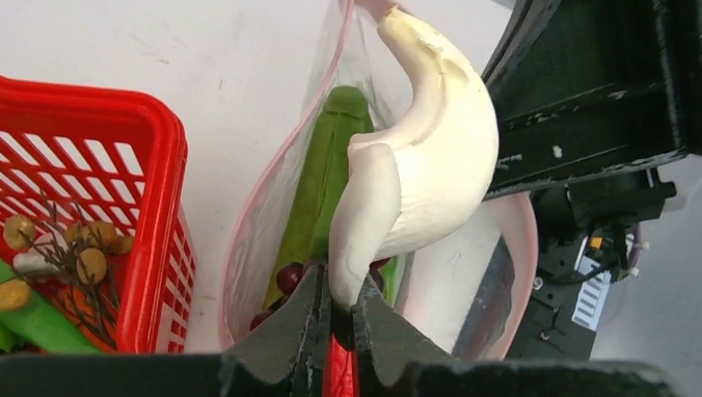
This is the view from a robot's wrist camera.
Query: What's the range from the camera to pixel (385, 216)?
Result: From the look of it, pixel (385, 216) is 114 millimetres from the camera.
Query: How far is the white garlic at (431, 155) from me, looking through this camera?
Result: The distance between the lens and the white garlic at (431, 155) is 124 millimetres.
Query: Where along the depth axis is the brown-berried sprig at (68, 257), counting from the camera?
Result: From where the picture was taken, the brown-berried sprig at (68, 257) is about 313 millimetres away.
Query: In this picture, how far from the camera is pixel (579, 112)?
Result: Looking through the camera, pixel (579, 112) is about 150 millimetres away.
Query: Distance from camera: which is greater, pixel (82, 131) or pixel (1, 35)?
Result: Of pixel (82, 131) and pixel (1, 35), the more remote from the camera is pixel (1, 35).
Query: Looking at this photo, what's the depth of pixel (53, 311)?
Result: From the lens, pixel (53, 311) is about 307 millimetres away.
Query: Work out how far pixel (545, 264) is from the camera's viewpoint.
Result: Looking through the camera, pixel (545, 264) is about 473 millimetres away.
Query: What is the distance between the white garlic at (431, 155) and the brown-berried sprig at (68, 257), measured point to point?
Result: Measured in 3D, the distance from the white garlic at (431, 155) to the brown-berried sprig at (68, 257) is 300 millimetres.
